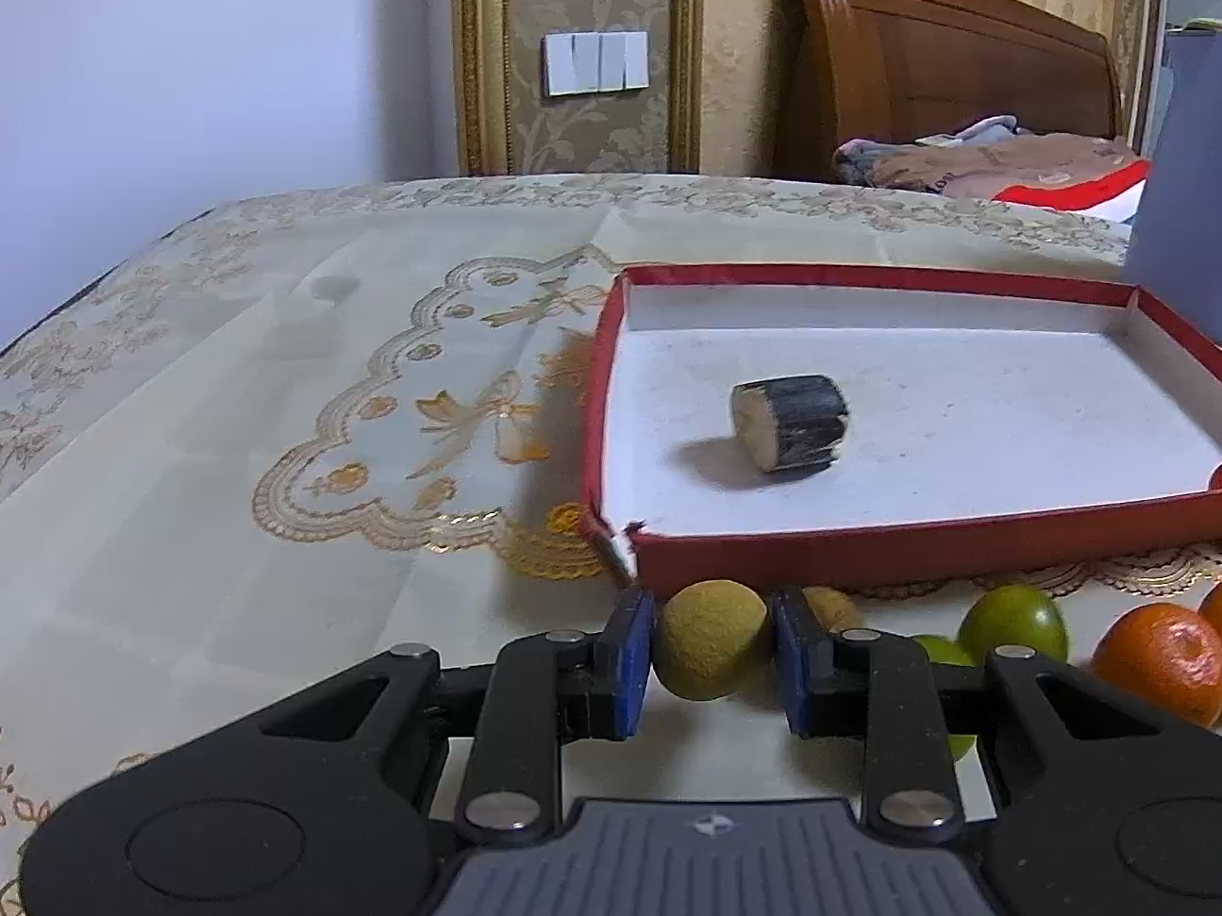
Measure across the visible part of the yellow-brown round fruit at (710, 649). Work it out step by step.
Actual span: about 2.5 cm
Edge pixels: (708, 700), (714, 580)
Apparent span = sqrt((714 - 708)^2 + (700 - 580)^2) = 120 px
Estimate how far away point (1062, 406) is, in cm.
31.5
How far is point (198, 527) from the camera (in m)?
0.220
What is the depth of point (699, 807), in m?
0.061
